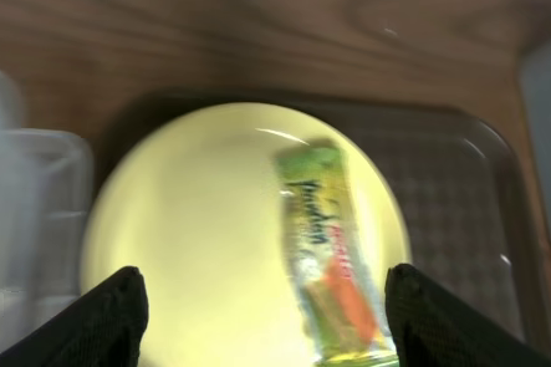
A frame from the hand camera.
The lateral and vertical move bringing the gripper in line with the yellow-green snack wrapper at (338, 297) is 4 centimetres right and 11 centimetres down.
Moving straight along its axis, the tool tip reaches the level of the yellow-green snack wrapper after 10 centimetres.
Measured sideways from the fingers, the position of the round yellow plate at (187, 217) is 4 centimetres left.
